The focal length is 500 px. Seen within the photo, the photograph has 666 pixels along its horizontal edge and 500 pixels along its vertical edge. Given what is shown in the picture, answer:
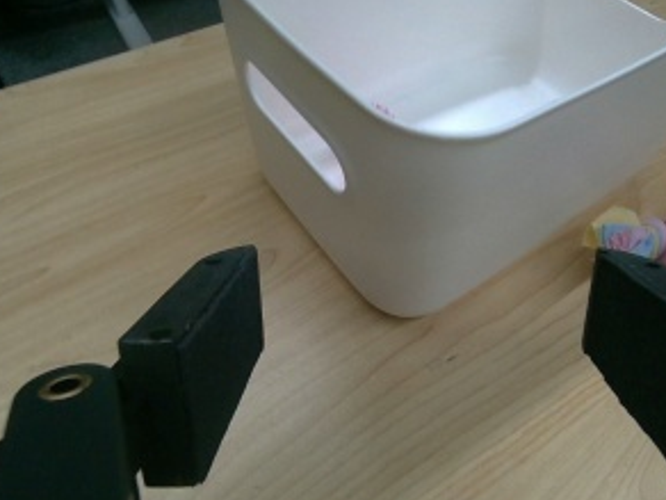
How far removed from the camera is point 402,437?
0.244 meters

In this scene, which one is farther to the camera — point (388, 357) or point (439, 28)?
point (439, 28)

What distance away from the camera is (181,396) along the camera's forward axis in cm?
6.9

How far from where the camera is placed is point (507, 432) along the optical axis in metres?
0.244

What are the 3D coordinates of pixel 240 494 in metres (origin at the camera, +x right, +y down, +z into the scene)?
(-0.042, 0.113, 0.232)

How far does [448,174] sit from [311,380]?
14.3cm

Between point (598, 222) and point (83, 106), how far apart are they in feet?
1.190

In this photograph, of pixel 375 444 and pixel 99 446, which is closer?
pixel 99 446

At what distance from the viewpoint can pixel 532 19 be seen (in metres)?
0.371

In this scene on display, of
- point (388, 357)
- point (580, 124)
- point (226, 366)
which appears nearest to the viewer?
point (226, 366)

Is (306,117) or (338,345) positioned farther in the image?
(338,345)

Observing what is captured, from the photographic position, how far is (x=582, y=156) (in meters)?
0.211

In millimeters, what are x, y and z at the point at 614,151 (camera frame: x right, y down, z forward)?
(141, -49, 236)

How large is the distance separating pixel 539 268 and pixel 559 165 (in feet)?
0.365

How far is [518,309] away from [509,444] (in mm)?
78

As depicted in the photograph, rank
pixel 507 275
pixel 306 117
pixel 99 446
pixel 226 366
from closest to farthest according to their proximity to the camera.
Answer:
1. pixel 99 446
2. pixel 226 366
3. pixel 306 117
4. pixel 507 275

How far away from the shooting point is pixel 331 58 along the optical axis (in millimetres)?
327

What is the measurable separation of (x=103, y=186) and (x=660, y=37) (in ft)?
1.227

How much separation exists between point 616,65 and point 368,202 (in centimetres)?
25.2

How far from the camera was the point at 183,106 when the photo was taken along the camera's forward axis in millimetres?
381

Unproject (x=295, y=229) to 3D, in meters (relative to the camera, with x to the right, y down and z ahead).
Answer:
(-0.023, -0.013, 0.315)

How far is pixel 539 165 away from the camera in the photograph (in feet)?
0.618

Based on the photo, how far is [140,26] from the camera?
4.939ft
